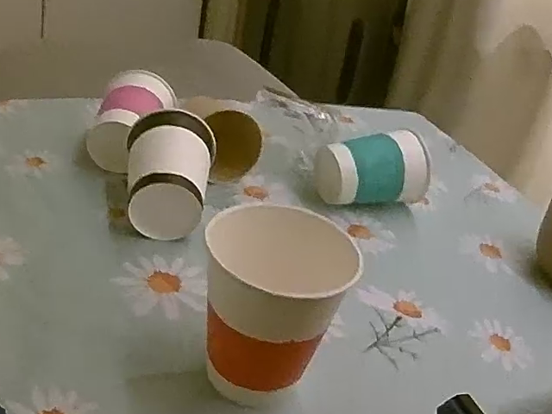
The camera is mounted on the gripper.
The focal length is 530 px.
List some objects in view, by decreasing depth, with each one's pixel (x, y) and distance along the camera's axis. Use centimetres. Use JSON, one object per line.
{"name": "white paper cup", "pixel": [131, 95], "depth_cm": 46.7}
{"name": "white paper cup", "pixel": [239, 138], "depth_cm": 46.4}
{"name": "white paper cup", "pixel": [394, 166], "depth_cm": 44.9}
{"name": "white paper cup", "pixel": [171, 153], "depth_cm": 38.8}
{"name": "white paper cup", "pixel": [279, 276], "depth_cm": 24.3}

